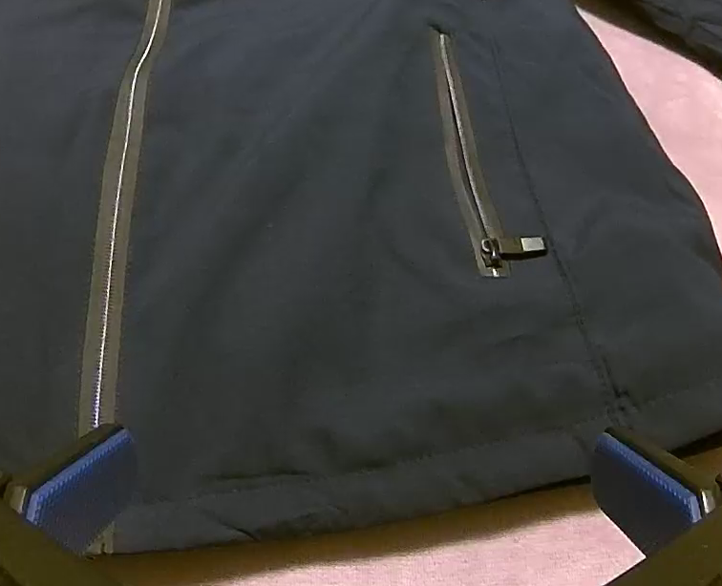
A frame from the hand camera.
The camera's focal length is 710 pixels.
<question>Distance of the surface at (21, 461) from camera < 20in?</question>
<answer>yes</answer>
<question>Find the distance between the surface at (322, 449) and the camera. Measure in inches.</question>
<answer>Approximately 10.2in.</answer>
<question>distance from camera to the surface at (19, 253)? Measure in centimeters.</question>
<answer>It's roughly 28.9cm from the lens.</answer>
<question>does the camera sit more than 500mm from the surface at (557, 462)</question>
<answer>no</answer>
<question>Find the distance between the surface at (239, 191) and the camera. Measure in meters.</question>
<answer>Its depth is about 0.313m.</answer>
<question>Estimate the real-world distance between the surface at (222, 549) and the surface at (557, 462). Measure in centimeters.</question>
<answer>They're about 13.3cm apart.</answer>
